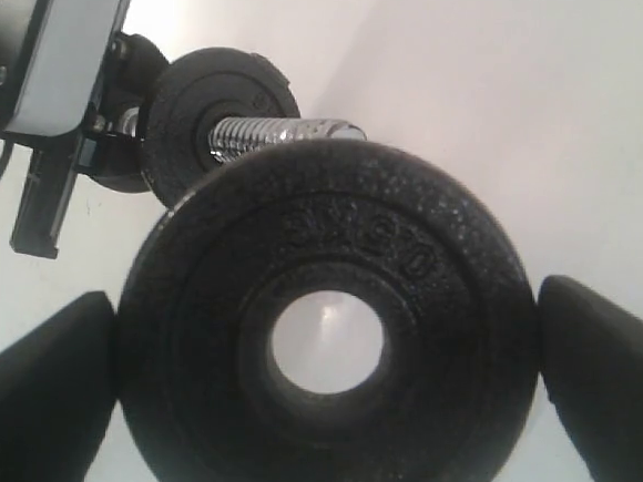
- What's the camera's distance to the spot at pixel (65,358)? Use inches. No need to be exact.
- 3 inches.
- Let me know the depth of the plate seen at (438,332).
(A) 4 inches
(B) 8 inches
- A
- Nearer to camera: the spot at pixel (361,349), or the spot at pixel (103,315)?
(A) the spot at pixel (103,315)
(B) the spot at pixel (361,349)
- A
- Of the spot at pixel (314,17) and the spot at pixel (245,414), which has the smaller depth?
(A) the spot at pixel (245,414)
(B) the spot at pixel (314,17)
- A
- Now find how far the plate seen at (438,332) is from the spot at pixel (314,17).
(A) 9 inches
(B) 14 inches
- B
